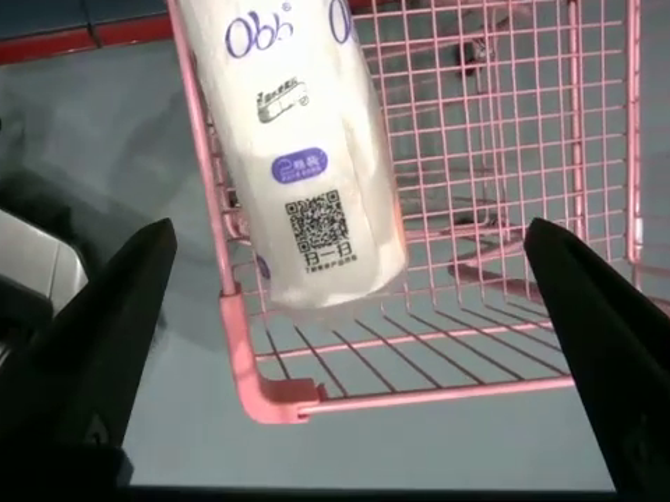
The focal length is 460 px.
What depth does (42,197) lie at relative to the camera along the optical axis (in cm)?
91.8

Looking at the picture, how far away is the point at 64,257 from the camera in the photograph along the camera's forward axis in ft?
2.327

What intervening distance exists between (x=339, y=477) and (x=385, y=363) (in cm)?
31.5

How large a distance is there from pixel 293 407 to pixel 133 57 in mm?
855

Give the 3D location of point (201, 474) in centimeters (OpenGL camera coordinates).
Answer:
(-31.7, -53.2, -106.6)

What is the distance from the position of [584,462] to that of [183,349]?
1.072 m

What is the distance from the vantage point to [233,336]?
9.95 inches

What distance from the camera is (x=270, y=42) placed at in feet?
0.642

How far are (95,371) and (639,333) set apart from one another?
10.4 centimetres

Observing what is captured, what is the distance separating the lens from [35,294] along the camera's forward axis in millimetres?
712

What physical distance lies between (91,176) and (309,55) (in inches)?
34.60

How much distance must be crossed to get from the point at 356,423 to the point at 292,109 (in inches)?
40.13

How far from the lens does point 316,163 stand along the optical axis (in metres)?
0.208

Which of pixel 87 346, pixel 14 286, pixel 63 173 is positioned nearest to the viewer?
pixel 87 346

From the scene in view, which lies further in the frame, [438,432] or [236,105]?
[438,432]

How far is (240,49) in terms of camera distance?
19.8 cm

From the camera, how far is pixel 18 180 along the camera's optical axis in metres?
0.903

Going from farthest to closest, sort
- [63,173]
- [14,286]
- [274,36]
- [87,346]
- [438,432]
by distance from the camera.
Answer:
[438,432] → [63,173] → [14,286] → [274,36] → [87,346]

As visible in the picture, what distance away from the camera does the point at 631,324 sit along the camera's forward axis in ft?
0.311

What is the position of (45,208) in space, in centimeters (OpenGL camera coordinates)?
(-60.6, 8.9, -92.3)

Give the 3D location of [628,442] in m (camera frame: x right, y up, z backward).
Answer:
(0.053, -0.034, -0.084)

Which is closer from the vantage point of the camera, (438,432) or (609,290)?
(609,290)

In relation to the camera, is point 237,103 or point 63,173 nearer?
point 237,103
